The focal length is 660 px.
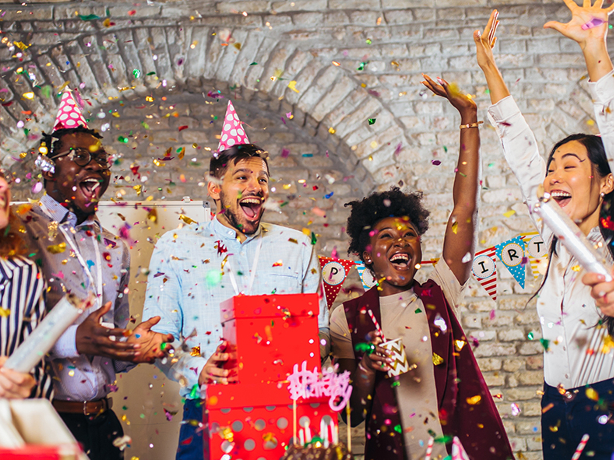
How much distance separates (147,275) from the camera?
107 inches

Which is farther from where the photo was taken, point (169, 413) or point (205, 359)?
point (169, 413)

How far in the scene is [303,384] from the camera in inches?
60.9

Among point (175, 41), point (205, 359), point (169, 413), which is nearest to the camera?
point (205, 359)

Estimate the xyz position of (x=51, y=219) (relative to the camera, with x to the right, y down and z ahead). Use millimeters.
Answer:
(-888, -35, 2293)

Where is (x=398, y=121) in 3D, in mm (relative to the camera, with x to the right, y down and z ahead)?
(529, -632, 3809)

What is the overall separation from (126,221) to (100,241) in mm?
714

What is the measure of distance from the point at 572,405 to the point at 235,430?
1.06m

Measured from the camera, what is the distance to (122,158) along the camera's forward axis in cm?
412

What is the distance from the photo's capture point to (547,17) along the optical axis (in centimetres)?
384

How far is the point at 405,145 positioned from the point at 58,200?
209 cm

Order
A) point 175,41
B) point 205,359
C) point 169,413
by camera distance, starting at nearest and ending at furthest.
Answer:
point 205,359, point 169,413, point 175,41

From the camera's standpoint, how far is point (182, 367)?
7.15 ft

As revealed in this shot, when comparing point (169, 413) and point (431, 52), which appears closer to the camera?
point (169, 413)

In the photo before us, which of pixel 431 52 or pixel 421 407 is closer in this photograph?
pixel 421 407

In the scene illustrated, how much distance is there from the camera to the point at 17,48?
3.71 metres

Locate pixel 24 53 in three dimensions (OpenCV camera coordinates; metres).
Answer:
(-1.57, -0.98, 3.70)

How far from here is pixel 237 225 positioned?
246 centimetres

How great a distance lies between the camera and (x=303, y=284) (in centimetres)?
242

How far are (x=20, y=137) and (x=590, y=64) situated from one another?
117 inches

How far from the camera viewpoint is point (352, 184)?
4.17 metres

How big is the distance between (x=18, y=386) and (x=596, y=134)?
2.90 meters

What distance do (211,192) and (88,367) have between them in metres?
0.82
